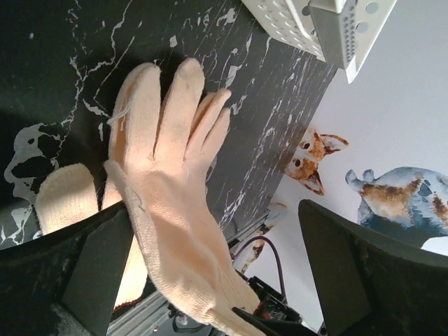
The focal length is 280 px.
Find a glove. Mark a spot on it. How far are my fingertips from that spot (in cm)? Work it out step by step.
Where the fingertips would meet: pixel (217, 205), depth ≈ 14.9 cm
Glove: pixel (170, 141), depth ≈ 17.6 cm
Ahead = object depth - fingertip depth = 17.6 - 14.9 = 2.7 cm
Right of the fingertips ≈ -3.0 cm
Down from the fingertips ≈ -3.7 cm
Straight-line distance = √(ahead² + right² + down²) = √(2.7² + (-3.0)² + (-3.7)²) = 5.5 cm
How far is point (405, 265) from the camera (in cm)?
6.4
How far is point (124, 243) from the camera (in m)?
0.131
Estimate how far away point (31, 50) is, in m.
0.099
